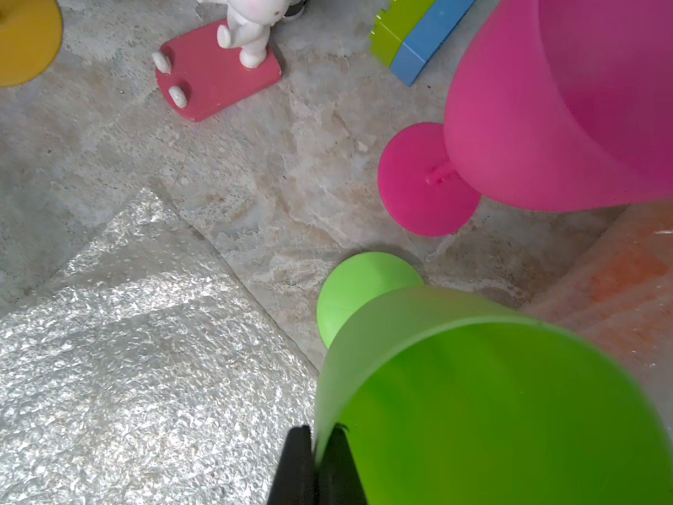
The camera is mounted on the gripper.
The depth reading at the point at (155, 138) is 23.0 cm.
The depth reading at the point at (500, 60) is 11.2 cm.
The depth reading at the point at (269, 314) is 23.9 cm.
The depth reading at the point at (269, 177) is 24.2 cm.
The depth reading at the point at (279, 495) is 7.2 cm.
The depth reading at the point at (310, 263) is 24.5 cm.
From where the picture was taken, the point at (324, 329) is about 24.1 cm away.
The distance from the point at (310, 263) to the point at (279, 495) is 17.7 cm.
